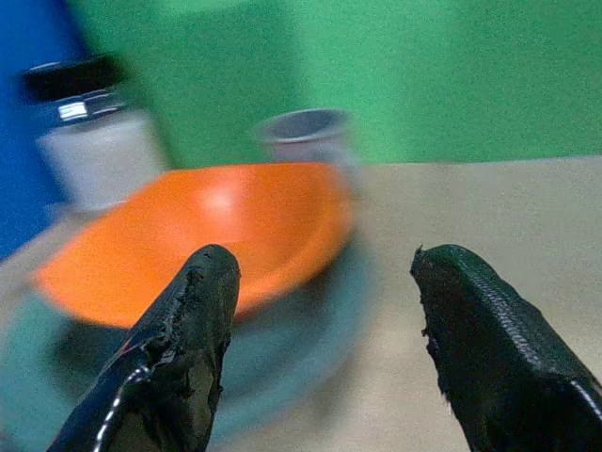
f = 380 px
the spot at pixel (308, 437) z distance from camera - 7.0 inches
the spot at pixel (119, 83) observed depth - 15.9 inches
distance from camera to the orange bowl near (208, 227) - 12.4 inches
